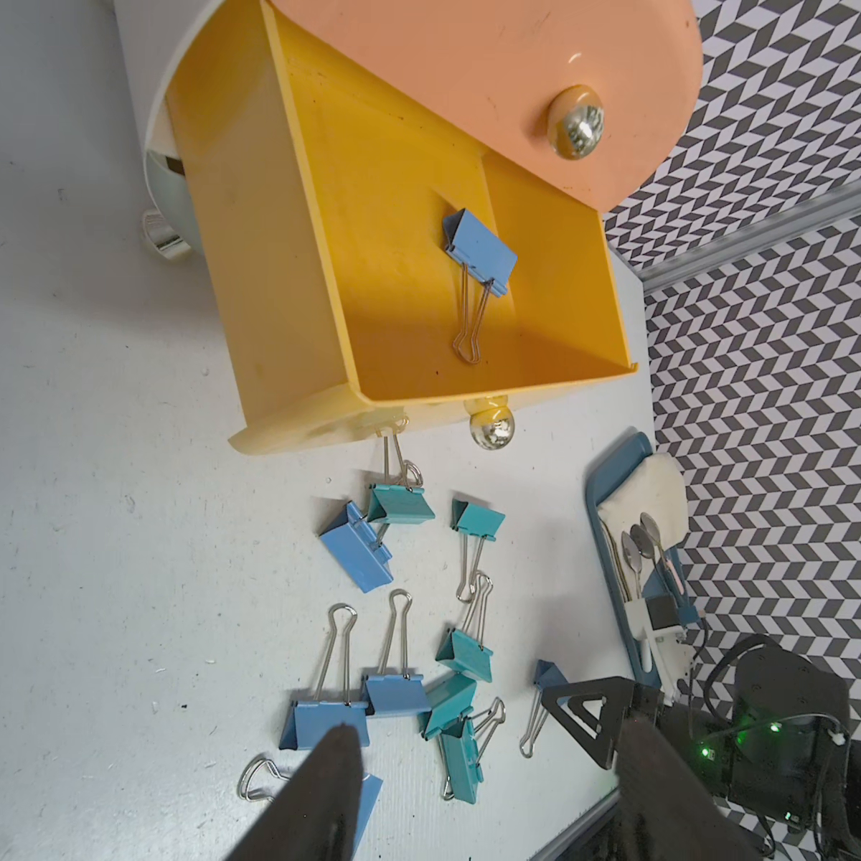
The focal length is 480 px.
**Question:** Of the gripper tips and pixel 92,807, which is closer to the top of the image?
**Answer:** The gripper tips are nearer the top of the image than pixel 92,807.

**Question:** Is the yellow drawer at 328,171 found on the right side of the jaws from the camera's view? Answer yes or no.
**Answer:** no

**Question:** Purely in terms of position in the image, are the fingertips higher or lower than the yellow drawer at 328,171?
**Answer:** The fingertips are lower in the image.

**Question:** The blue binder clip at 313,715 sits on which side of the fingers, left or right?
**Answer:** Left.

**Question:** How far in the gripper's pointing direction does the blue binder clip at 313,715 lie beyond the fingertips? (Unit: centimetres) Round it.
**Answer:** Looks like 13 centimetres.

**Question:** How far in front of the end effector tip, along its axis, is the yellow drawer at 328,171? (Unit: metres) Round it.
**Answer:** The yellow drawer at 328,171 is 0.21 metres ahead.

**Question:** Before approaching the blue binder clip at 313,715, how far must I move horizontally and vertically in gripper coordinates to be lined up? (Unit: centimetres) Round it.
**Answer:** Shift 9 centimetres to the left and 17 centimetres down.

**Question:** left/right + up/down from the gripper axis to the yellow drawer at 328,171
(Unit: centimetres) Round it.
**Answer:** The sideways and vertical offset from the gripper's axis to the yellow drawer at 328,171 is 7 centimetres to the left and 10 centimetres up.

